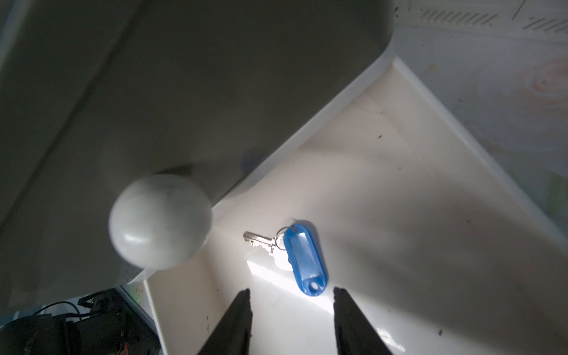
Lateral offset direction of the blue tag at (304, 259) relative to the TCP: left or right?
Right, that's it.

Would moving the gripper 0.026 metres in its pointing direction leave it still before the blue tag at (304, 259)? (yes/no)
Yes.

